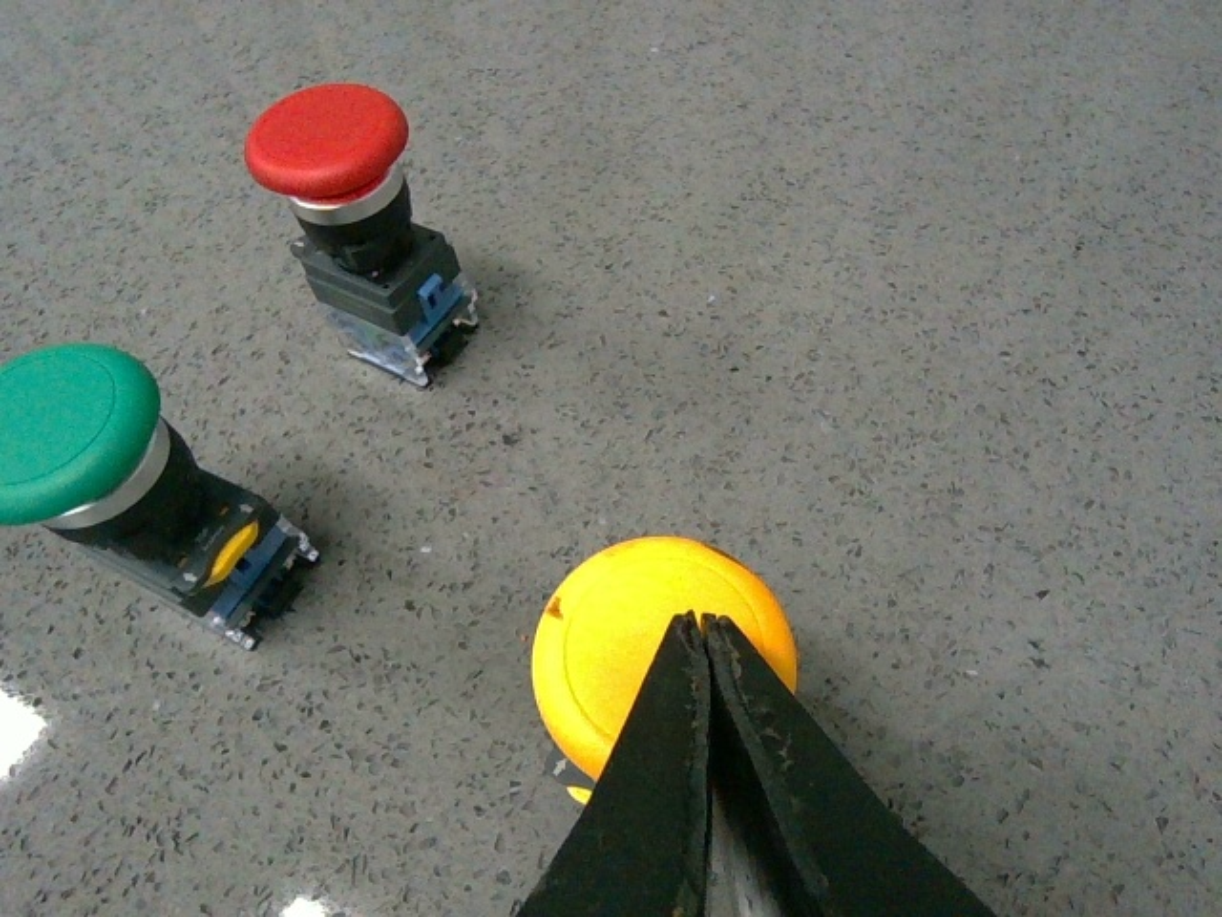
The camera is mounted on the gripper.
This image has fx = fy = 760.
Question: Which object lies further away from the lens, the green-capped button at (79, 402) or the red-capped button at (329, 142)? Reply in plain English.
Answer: Comparing the red-capped button at (329, 142) and the green-capped button at (79, 402), the more distant object is the red-capped button.

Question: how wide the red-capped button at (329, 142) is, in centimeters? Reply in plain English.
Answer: The real-world width of the red-capped button at (329, 142) is close to 3.6 cm.

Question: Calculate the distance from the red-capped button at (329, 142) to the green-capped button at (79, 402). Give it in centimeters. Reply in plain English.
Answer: The distance of the red-capped button at (329, 142) from the green-capped button at (79, 402) is about 7.9 cm.

